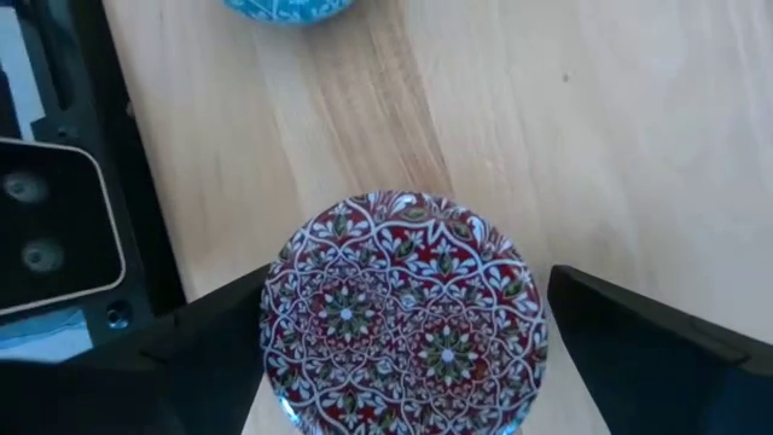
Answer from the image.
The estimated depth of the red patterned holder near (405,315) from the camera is 83 mm.
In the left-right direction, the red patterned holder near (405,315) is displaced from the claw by 6 mm left.
